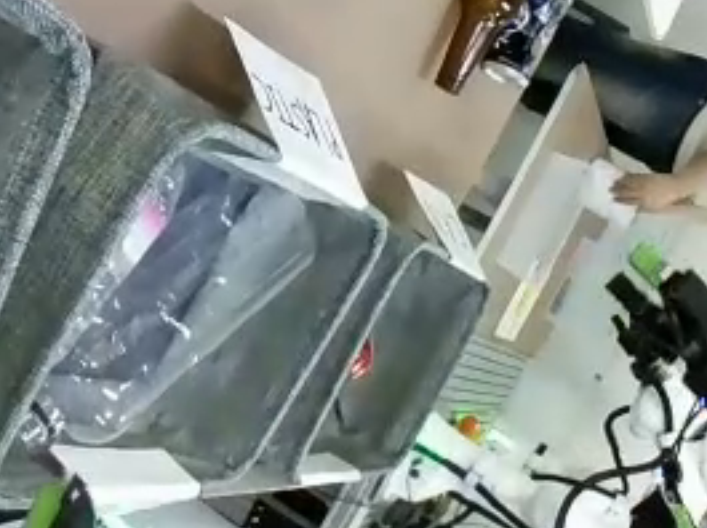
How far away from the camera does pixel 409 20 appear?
0.78 metres

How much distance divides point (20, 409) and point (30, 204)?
116 mm

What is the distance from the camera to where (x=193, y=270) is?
0.63 meters

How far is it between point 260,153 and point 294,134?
61 millimetres

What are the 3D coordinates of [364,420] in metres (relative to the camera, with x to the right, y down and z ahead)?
(0.012, 0.164, 1.012)

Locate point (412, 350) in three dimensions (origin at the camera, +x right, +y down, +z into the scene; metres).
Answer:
(0.062, 0.090, 1.009)

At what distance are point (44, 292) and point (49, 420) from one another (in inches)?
4.08

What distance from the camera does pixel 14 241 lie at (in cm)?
35.7

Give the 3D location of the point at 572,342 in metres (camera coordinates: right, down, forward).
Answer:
(0.750, 0.266, 3.245)

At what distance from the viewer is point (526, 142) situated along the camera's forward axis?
1780 millimetres

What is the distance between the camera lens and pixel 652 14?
5.216 ft

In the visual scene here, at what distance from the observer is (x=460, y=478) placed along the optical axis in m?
2.02

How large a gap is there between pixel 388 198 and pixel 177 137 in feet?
1.63

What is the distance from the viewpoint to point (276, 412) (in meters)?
0.68

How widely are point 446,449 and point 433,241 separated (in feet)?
4.00

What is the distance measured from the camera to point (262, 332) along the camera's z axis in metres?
0.69

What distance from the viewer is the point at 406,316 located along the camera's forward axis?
3.332 ft
